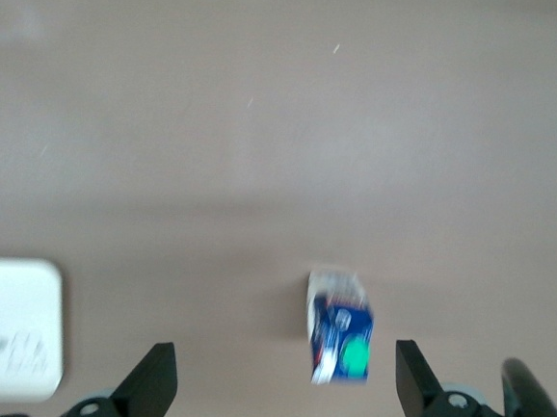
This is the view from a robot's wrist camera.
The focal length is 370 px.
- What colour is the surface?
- Greyish beige
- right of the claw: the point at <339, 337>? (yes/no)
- Yes
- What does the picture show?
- A robot gripper's black fingers are at the bottom of a view of a plain, smooth surface with a small blue and white package and part of a white object on it.
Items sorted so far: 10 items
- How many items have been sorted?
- 10 items
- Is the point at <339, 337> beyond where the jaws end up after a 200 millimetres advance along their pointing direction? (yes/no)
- Yes
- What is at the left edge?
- It is a pale, flat-looking object with rounded corners and faint markings, only partly in view.
